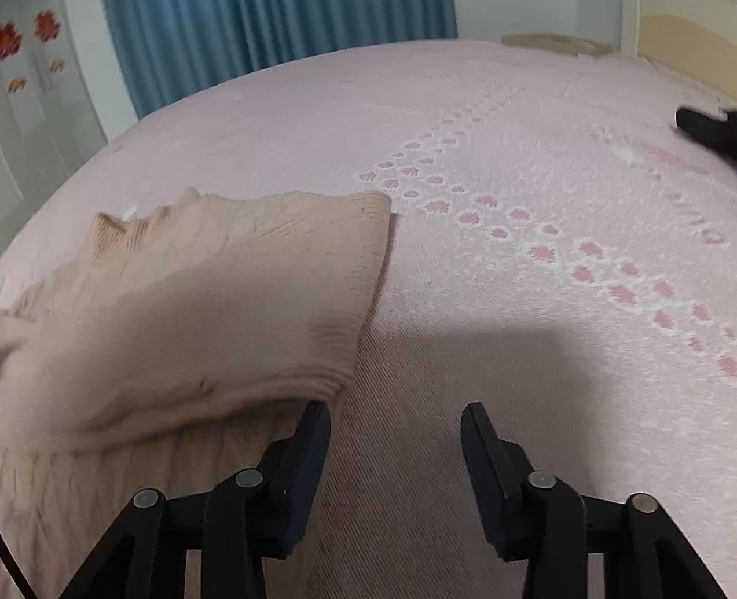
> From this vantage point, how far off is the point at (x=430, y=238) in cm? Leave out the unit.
20.4
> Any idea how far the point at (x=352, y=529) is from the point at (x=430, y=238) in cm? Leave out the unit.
15.7
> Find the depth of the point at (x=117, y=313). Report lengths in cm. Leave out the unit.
19.8
